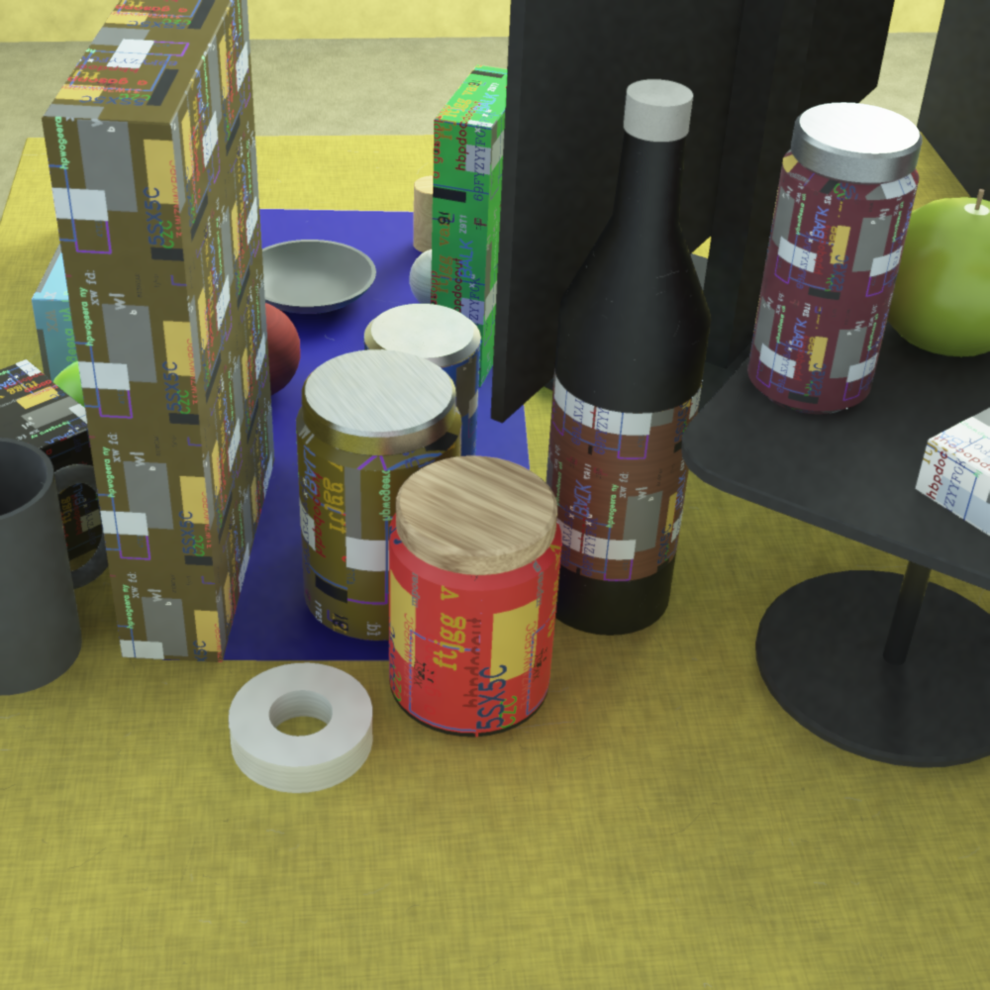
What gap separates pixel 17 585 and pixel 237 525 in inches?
5.11

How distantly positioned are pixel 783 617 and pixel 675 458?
13.1 centimetres

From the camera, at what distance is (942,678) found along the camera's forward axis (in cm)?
81.8

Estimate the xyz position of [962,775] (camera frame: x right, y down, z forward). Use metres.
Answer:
(0.238, 0.143, 0.774)

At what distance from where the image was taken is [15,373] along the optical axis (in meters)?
0.878

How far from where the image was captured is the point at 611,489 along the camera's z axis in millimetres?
783

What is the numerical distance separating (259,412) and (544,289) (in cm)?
19.3

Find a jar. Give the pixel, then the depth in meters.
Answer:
[834,255], 0.675 meters

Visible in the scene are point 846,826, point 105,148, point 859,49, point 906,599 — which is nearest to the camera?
point 105,148

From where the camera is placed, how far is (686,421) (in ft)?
2.534

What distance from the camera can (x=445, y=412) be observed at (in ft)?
2.508

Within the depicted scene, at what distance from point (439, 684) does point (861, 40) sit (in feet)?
2.149

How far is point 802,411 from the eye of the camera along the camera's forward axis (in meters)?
0.731

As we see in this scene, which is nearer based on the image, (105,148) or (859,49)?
(105,148)

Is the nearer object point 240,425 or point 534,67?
point 534,67

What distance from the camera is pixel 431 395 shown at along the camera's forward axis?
0.774 metres

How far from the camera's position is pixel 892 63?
148.51 inches

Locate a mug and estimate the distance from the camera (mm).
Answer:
(38, 569), 757 mm

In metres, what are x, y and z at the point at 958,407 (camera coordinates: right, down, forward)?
(0.227, -0.043, 0.744)
